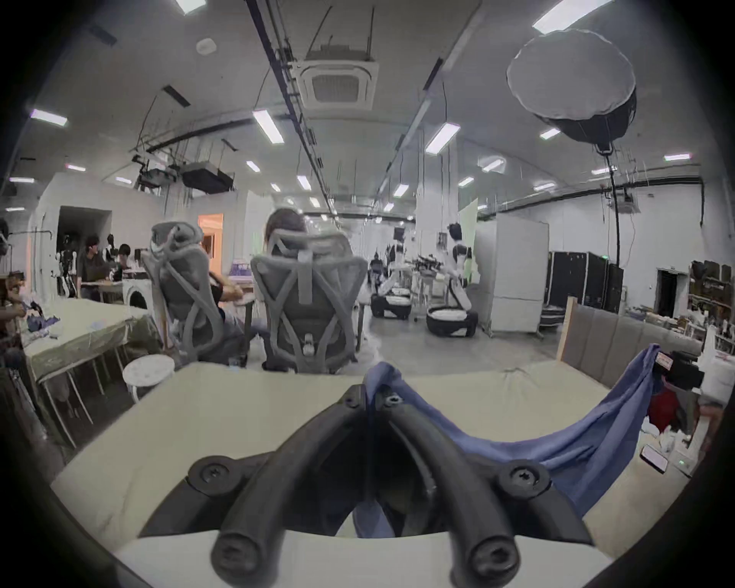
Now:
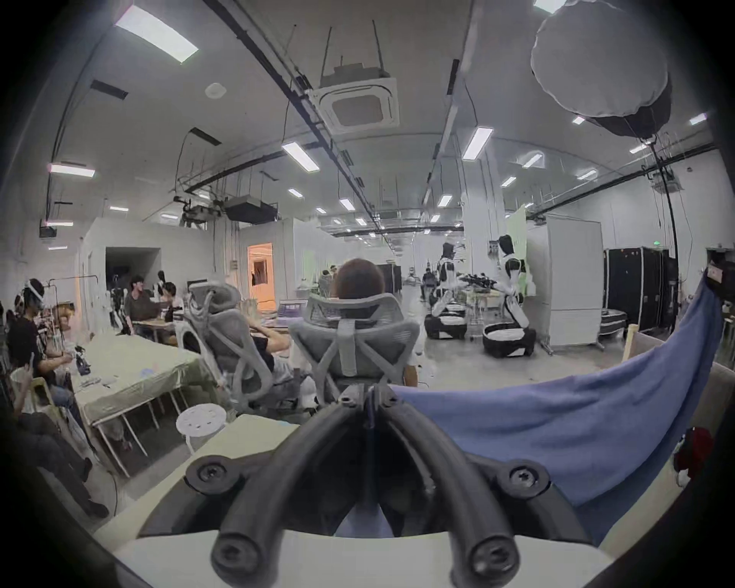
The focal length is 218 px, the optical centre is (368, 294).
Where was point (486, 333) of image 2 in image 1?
[430, 313]
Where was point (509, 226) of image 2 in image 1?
[460, 218]
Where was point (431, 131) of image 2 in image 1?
[399, 121]
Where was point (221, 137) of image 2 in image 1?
[192, 99]
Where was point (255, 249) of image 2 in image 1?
[205, 221]
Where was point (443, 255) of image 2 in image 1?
[394, 238]
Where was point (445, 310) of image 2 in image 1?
[390, 291]
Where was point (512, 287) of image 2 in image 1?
[458, 270]
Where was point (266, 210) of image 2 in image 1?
[222, 179]
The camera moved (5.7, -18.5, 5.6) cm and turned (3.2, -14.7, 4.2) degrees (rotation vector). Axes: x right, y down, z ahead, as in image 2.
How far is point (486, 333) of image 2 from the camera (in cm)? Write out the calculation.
Same point in image 1: (430, 313)
Lens distortion: too large to triangulate
Depth by eye ≈ 257.6 cm
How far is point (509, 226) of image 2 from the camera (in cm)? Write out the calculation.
Same point in image 1: (460, 218)
Lens distortion: too large to triangulate
Depth by eye ≈ 324.0 cm
